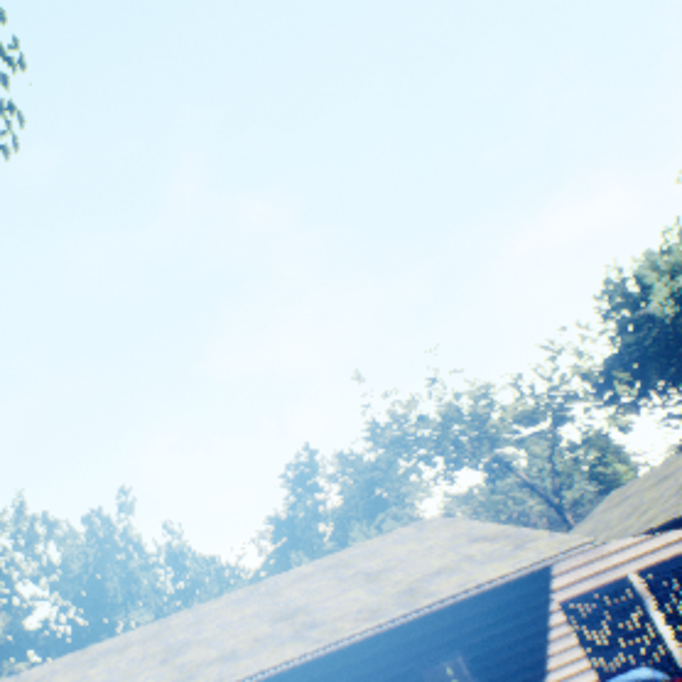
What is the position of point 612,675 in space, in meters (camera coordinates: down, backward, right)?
(8.25, -19.69, 6.37)

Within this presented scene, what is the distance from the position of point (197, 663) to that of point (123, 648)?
12.1ft

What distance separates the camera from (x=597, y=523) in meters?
32.3

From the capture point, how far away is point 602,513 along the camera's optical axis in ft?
110

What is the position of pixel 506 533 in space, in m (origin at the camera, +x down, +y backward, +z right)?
(4.22, -17.25, 3.37)

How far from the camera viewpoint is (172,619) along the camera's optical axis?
18430 millimetres

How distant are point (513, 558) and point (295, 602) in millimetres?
4670

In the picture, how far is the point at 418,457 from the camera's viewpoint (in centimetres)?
6400

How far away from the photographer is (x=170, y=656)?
1523 centimetres

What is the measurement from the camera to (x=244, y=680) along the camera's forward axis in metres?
12.7

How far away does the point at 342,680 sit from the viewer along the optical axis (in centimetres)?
1422

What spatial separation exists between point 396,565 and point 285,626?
3270mm

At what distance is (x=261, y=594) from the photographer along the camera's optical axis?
18254mm

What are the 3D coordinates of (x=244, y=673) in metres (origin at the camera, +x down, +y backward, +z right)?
(5.79, -12.89, -1.69)

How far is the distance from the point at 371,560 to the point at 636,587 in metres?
7.50

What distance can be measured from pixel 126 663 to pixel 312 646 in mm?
4952

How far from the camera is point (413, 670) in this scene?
1456 cm
